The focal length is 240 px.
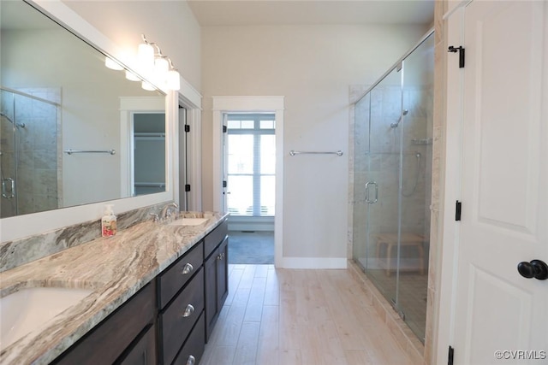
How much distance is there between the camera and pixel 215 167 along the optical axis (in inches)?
121

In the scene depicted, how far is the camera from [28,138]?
101 centimetres

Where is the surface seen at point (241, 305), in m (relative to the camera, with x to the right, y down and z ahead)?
(-0.31, 1.16, 2.25)

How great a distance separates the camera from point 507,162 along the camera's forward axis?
3.21 ft

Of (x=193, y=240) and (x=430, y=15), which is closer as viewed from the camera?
(x=193, y=240)

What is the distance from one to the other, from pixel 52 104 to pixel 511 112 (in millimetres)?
2021

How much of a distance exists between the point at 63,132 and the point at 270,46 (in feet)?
8.52

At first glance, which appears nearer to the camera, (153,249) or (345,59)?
(153,249)

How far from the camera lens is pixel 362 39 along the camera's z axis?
305 centimetres

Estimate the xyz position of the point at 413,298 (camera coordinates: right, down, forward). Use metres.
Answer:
(1.16, 0.96, 1.98)

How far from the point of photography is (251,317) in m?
2.06

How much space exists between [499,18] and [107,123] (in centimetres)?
207

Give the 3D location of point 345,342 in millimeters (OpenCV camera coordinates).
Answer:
(530, 1187, 1770)

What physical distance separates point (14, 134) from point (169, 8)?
1889 millimetres

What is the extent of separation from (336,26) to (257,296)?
333 cm

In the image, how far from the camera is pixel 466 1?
1161 mm

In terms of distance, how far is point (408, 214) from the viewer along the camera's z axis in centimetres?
236

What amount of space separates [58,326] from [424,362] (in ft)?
6.15

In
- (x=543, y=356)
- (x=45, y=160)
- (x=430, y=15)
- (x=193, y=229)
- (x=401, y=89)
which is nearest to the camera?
(x=543, y=356)

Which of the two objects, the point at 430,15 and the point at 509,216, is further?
the point at 430,15

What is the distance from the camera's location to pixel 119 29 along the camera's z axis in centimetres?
156

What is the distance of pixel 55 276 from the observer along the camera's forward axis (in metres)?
0.82

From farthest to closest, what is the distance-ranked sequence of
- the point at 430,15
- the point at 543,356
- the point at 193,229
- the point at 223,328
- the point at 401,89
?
the point at 430,15
the point at 401,89
the point at 223,328
the point at 193,229
the point at 543,356
